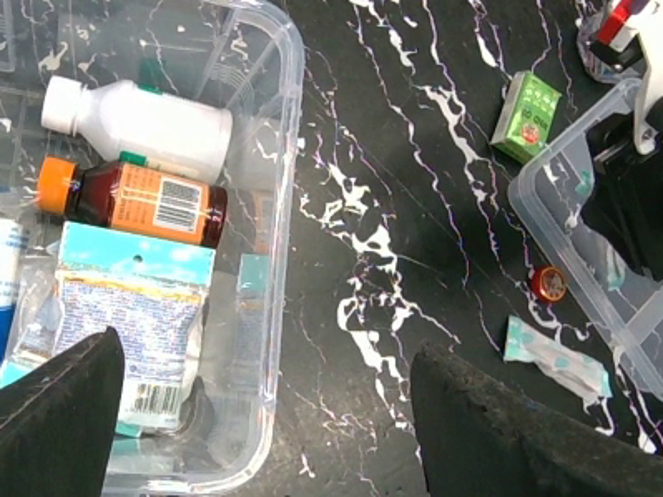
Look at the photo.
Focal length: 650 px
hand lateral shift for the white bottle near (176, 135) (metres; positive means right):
-0.050
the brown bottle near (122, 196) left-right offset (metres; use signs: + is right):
-0.076
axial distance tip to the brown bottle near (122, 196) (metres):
0.164
